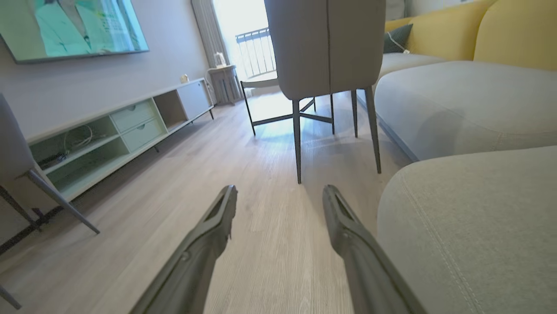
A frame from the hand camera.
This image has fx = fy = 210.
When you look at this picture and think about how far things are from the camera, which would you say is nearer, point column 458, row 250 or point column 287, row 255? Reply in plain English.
It looks like point column 458, row 250 is nearer.

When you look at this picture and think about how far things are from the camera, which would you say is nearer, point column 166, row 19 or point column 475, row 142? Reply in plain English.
It looks like point column 475, row 142 is nearer.

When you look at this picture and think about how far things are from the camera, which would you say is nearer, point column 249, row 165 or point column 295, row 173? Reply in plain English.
It looks like point column 295, row 173 is nearer.

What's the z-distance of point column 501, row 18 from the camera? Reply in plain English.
Somewhere near 1097mm.

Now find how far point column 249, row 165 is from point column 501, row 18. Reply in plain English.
About 1661mm, straight-line.

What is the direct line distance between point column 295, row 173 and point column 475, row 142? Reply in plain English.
~771mm

